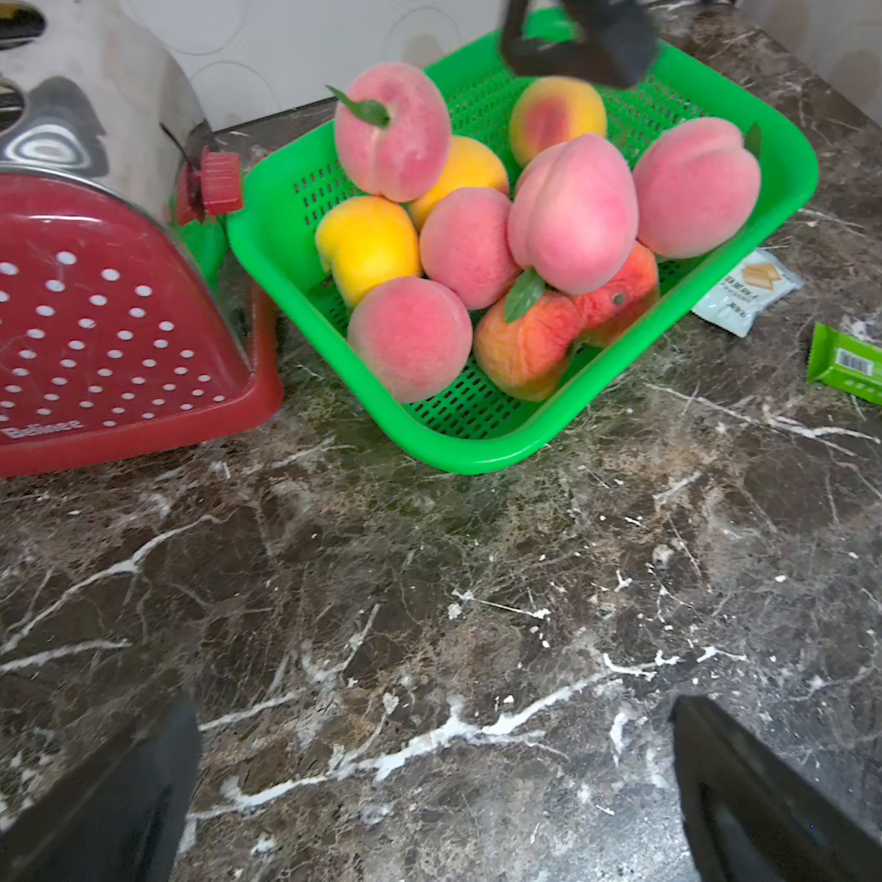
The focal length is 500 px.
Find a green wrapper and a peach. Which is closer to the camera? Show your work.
Green wrapper: pixel (850, 365), depth ≈ 37.7 cm
Peach: pixel (697, 173), depth ≈ 29.8 cm
Compare the depths: 29.8 < 37.7
Closer: peach
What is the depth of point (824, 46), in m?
0.594
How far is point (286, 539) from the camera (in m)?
0.337
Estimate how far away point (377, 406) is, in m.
0.266
